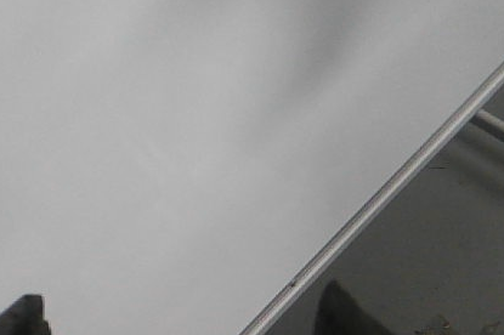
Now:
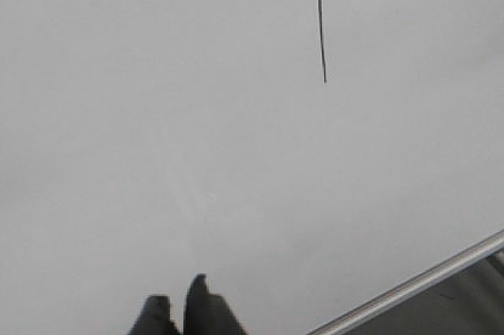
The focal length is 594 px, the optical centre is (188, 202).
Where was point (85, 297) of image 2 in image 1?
[61, 315]
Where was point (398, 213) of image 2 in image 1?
[357, 118]
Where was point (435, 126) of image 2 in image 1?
[367, 17]
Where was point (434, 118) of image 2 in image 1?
[363, 8]
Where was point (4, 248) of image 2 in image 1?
out of view
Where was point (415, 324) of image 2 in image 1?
[415, 204]
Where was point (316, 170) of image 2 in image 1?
[257, 105]
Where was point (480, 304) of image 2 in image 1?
[471, 164]
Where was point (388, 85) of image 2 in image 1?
out of view
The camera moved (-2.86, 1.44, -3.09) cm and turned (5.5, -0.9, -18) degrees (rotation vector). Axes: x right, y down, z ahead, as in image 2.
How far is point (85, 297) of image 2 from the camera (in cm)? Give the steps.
Same point in image 1: (61, 315)
Lens distortion: small
Corrected for the turn = (61, 315) rotated by (-5.5, 0.9, 18) degrees = (30, 329)
Parallax in x = 30 − 85 = -55 px
Pixels from centre = 30 − 188 = -158 px
Depth = (focal length × move right − pixels from centre × move ahead) / parallax = (594 × (-2.86) − (-158) × (-3.09)) / (-55) = (-1698.84 − 488.22) / (-55) = -2187.06 / (-55) = 39.8 cm
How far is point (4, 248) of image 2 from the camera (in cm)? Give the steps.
Same point in image 1: out of view, so can't triangulate
Depth ≈ 36.2 cm
